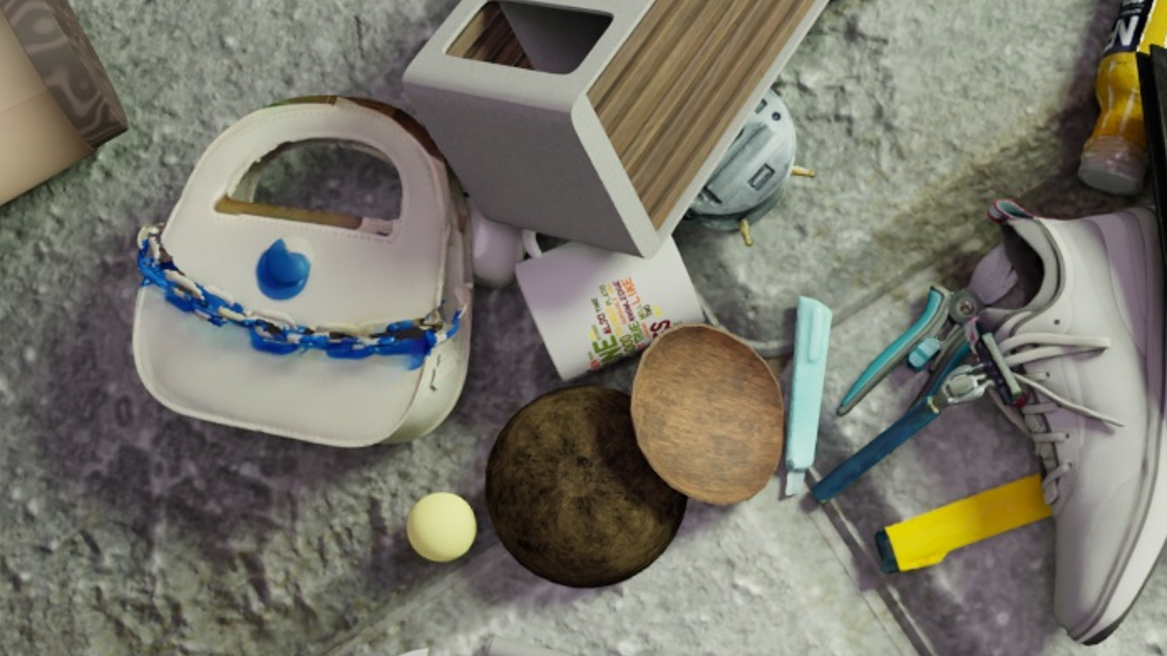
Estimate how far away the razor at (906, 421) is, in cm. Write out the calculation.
Opposite edges: (822, 502), (974, 354)
Actual span across the line of sight: about 12.0 cm
Span in the image = sqrt((974 - 822)^2 + (502 - 354)^2) = 212 px
Focal length: about 1540 px
Depth = focal length * actual span / span in the image = 1540 * 12.0 / 212 = 87.2 cm
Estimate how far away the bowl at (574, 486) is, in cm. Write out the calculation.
Opposite edges: (484, 499), (687, 499)
Actual span across the line of sight: about 11.7 cm
Span in the image = 687 - 484 = 203 px
Depth = focal length * actual span / span in the image = 1540 * 11.7 / 203 = 88.8 cm
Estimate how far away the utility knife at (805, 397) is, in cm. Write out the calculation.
Opposite edges: (815, 298), (795, 497)
Actual span across the line of sight: about 11.9 cm
Span in the image = sqrt((815 - 795)^2 + (497 - 298)^2) = 200 px
Depth = focal length * actual span / span in the image = 1540 * 11.9 / 200 = 91.6 cm
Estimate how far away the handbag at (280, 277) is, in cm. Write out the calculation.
Opposite edges: (322, 95), (324, 446)
Actual span across the line of sight: about 19.9 cm
Span in the image = sqrt((324 - 322)^2 + (446 - 95)^2) = 351 px
Depth = focal length * actual span / span in the image = 1540 * 19.9 / 351 = 87.3 cm
